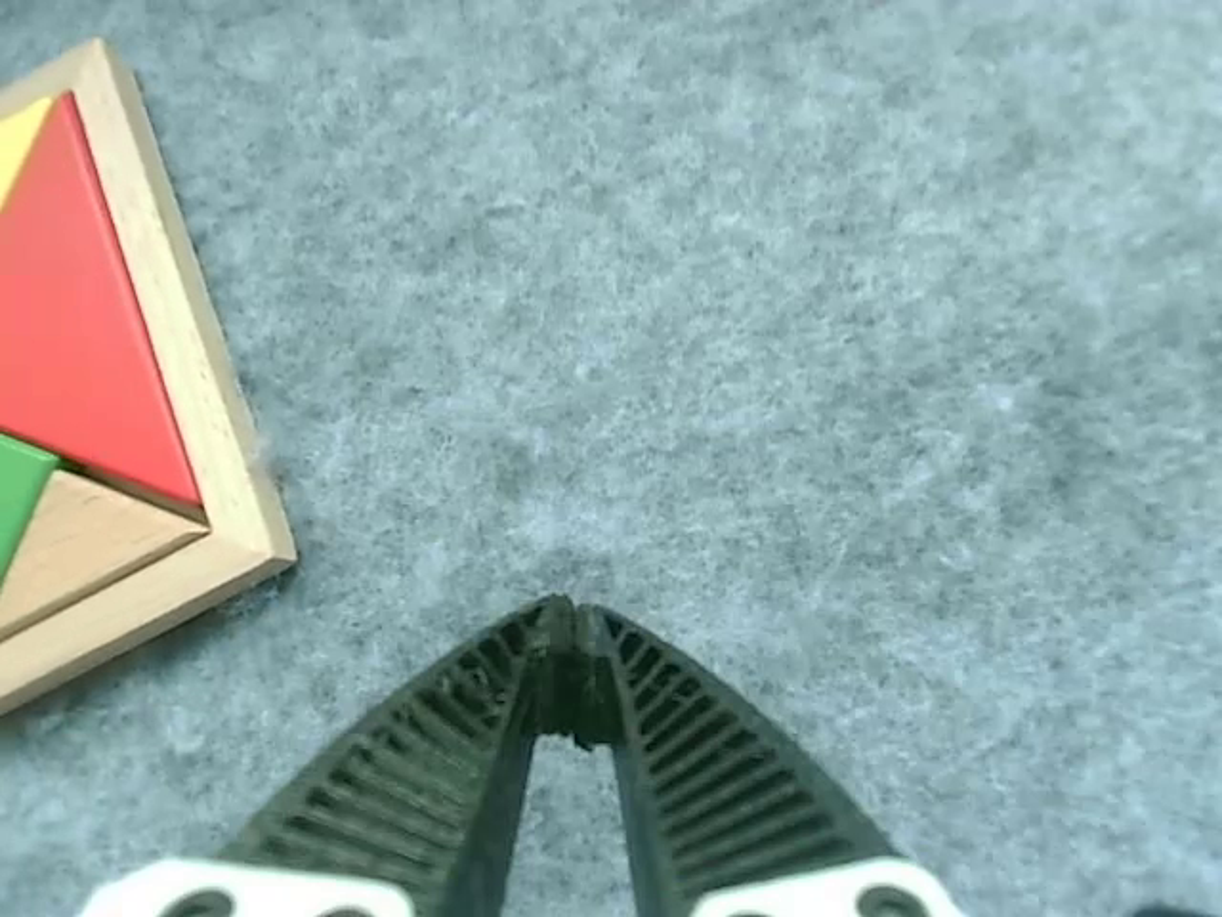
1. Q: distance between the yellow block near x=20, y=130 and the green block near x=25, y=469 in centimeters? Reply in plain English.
That's roughly 7.2 centimeters.
